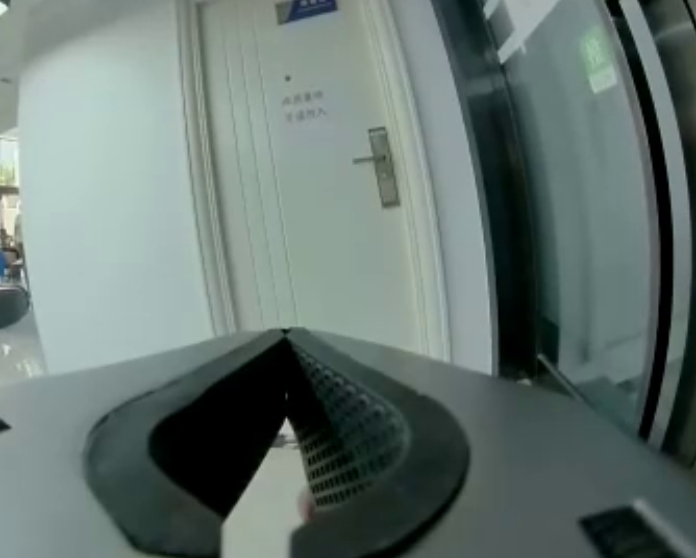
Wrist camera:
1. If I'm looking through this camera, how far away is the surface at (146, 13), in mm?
Looks like 1031 mm.
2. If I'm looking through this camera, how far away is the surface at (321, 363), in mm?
Looks like 94 mm.
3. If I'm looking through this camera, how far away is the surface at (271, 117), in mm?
Looks like 1209 mm.
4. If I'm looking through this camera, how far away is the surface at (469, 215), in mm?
Looks like 1244 mm.
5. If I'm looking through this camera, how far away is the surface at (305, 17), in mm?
Looks like 1075 mm.
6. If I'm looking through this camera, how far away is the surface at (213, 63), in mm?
Looks like 1147 mm.
